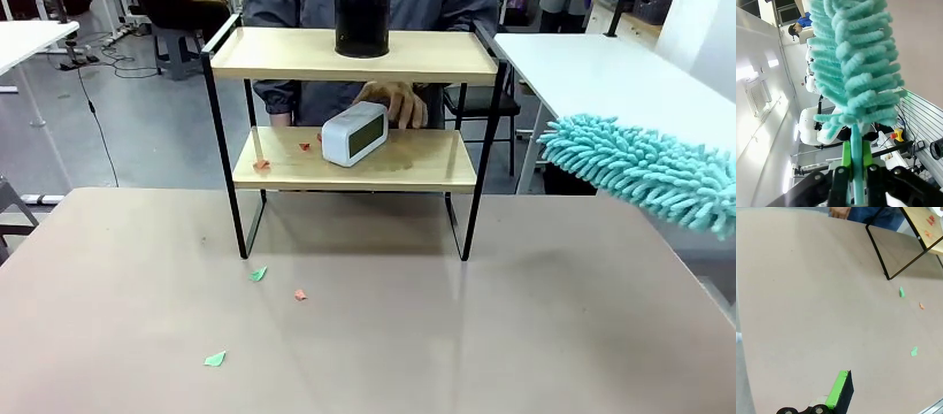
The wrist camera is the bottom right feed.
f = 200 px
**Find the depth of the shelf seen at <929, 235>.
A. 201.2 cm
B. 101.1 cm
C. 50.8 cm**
C.

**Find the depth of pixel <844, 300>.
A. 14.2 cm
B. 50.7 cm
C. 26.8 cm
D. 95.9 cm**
B.

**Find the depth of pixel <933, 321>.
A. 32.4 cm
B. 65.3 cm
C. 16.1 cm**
B.

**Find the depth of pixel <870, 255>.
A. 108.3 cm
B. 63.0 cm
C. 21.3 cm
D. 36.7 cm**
B.

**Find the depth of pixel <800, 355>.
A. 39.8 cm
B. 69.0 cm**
A.

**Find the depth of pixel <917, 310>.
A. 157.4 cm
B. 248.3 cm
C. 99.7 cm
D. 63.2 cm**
D.

